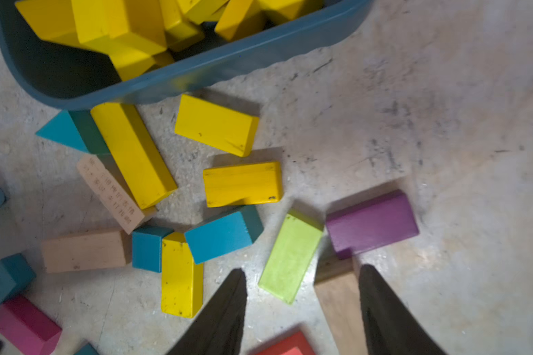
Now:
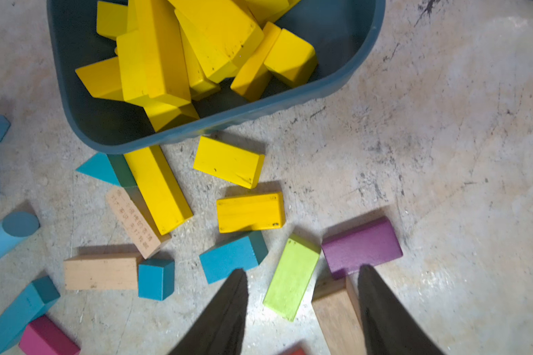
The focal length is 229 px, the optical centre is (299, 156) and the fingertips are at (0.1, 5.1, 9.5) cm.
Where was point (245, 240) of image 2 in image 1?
[237, 216]
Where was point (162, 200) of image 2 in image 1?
[141, 170]
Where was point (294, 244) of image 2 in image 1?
[294, 220]
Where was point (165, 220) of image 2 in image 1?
[145, 192]
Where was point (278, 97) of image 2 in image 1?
[271, 33]
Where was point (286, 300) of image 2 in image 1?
[284, 282]
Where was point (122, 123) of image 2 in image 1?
[85, 77]
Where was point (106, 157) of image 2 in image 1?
[68, 116]
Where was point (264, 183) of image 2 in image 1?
[258, 151]
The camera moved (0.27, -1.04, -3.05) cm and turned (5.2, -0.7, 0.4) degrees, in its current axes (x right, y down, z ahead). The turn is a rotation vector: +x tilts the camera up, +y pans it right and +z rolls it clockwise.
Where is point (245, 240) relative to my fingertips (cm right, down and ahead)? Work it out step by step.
In image 1: (237, 216)
Lens distortion: small
Corrected for the turn = (237, 216) rotated by (-5.2, 0.7, -0.4) degrees = (239, 239)
Parallax in x = 239 - 245 = -6 px, too small to triangulate
Depth by eye ≈ 19.1 cm
Right of the camera ≈ -4.5 cm
Down from the camera ≈ 6.6 cm
From the fingertips = (right, down, depth) - fingertips = (-4.5, 6.6, 19.1) - (0.1, 5.1, 9.5) = (-4.6, 1.5, 9.6) cm
Between the fingers? no
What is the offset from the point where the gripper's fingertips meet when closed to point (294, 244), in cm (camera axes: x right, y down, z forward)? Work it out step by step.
In image 1: (294, 220)
Lens distortion: small
Corrected for the turn = (294, 220) rotated by (-5.2, 0.7, -0.4) degrees = (297, 243)
Parallax in x = 297 - 294 = 3 px, too small to triangulate
Depth by eye ≈ 19.4 cm
Right of the camera ≈ -0.4 cm
Down from the camera ≈ 6.9 cm
From the fingertips = (right, down, depth) - fingertips = (-0.4, 6.9, 19.4) - (0.1, 5.1, 9.5) = (-0.5, 1.8, 9.9) cm
Between the fingers? no
